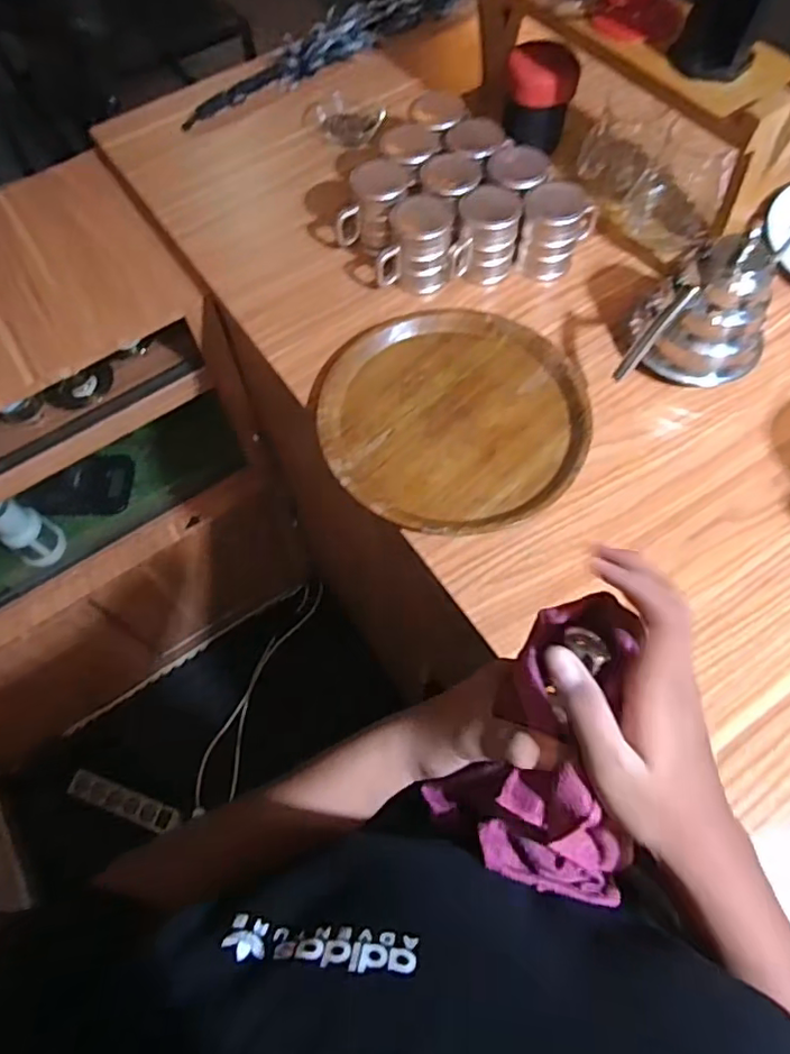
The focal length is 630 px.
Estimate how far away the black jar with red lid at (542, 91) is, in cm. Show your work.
Opposite edges: (549, 39), (549, 156)
Actual span: about 15.2 cm
Span in the image = 156 - 39 = 117 px
Distance = focal length * actual span / span in the image = 630 * 15.2 / 117 = 81.8 cm
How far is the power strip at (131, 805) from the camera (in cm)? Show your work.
Opposite edges: (71, 779), (177, 825)
Actual span: about 27.5 cm
Span in the image = sqrt((177 - 71)^2 + (825 - 779)^2) = 116 px
Distance = focal length * actual span / span in the image = 630 * 27.5 / 116 = 149.4 cm
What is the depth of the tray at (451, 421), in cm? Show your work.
Opposite edges: (313, 418), (592, 418)
Actual span: about 31.1 cm
Span in the image = 592 - 313 = 279 px
Distance = focal length * actual span / span in the image = 630 * 31.1 / 279 = 70.2 cm
